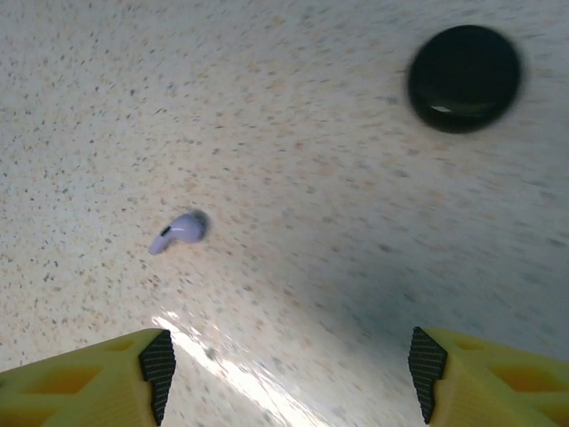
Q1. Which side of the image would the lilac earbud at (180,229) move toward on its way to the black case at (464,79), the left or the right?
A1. right

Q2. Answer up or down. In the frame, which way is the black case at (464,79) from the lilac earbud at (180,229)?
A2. up

